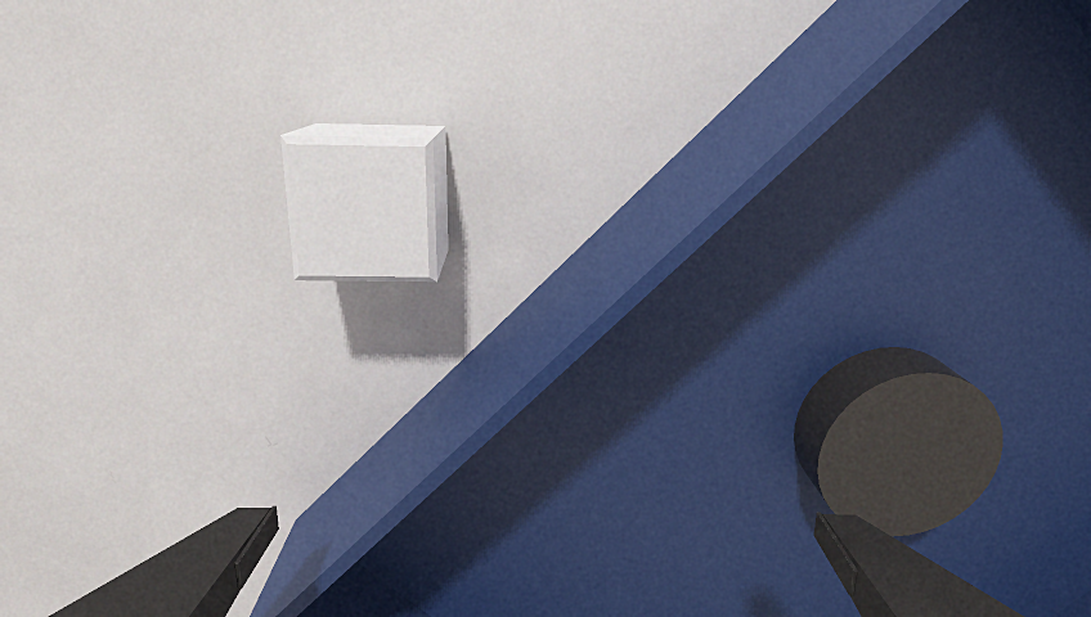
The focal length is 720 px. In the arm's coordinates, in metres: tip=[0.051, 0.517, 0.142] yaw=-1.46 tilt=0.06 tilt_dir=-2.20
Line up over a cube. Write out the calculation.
Cube: pixel (367, 202)
Spot straight below the gripper: (537, 382)
Error right in the image ~ -0.034 m
Error up in the image ~ 0.052 m
Image right, in the arm's axes = (cos(yaw), sin(yaw)) = (cos(-1.46), sin(-1.46)) = (0.111, -0.994)
Image up, in the arm's axes = (-sin(yaw), cos(yaw)) = (0.994, 0.111)
Move = error right * image right + error up * image up = -0.034 * (0.111, -0.994) + 0.052 * (0.994, 0.111) = (0.048, 0.040) m
New position = tip + move = (0.051, 0.517) + (0.048, 0.040) = (0.099, 0.557) m
Distance to move = sqrt(0.048**2 + 0.040**2) = 0.062 m
Lined up before the move (within 0.02 m)? 0.062 >= 0.02, so no
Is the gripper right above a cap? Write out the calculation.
Cap: pixel (898, 440)
Spot straight below the gripper: (537, 382)
Error right in the image ~ 0.089 m
Error up in the image ~ -0.009 m
Image right, in the arm's axes = (cos(yaw), sin(yaw)) = (cos(-1.46), sin(-1.46)) = (0.111, -0.994)
Image up, in the arm's axes = (-sin(yaw), cos(yaw)) = (0.994, 0.111)
Move = error right * image right + error up * image up = 0.089 * (0.111, -0.994) + (-0.009) * (0.994, 0.111) = (0.001, -0.089) m
New position = tip + move = (0.051, 0.517) + (0.001, -0.089) = (0.052, 0.428) m
Distance to move = sqrt(0.001**2 + (-0.089)**2) = 0.089 m
Lined up (within 0.02 m)? 0.089 >= 0.02, so no
